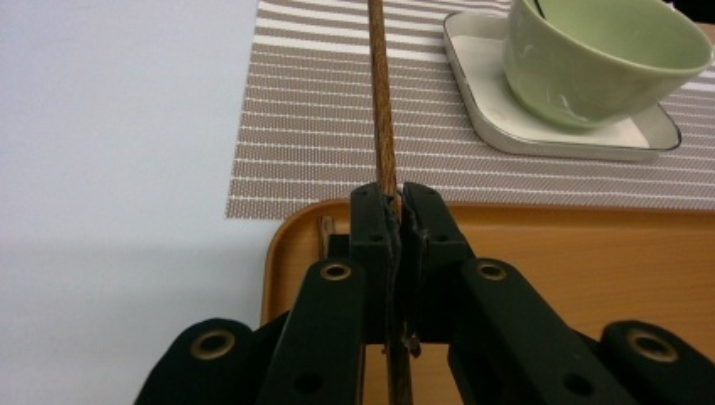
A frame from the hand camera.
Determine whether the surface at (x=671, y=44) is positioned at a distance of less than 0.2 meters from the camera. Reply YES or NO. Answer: NO
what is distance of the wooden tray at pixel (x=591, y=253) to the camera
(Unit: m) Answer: Around 0.193 meters
